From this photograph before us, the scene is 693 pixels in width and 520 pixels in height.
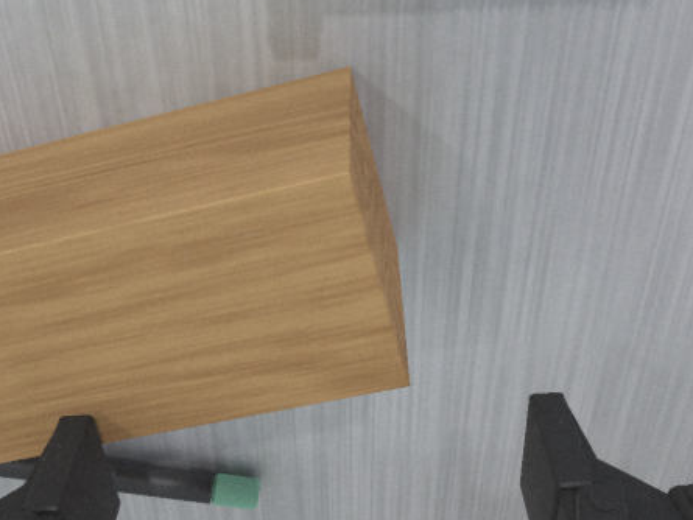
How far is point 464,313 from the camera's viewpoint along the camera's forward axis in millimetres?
187

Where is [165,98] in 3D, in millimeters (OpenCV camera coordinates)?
(-36, -32, 159)

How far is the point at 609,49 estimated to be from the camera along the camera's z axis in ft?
0.501

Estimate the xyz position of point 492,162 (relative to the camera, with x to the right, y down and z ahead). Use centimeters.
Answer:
(3.1, -2.0, 16.6)

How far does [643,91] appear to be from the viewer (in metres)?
0.157

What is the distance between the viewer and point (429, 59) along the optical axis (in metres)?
0.154

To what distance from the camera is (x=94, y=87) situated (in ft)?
0.517

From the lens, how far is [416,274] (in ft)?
0.595

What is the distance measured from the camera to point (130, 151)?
5.76 inches

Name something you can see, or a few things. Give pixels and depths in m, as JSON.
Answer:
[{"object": "block", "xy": [94, 290], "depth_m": 0.127}]

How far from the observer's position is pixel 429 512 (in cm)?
22.6
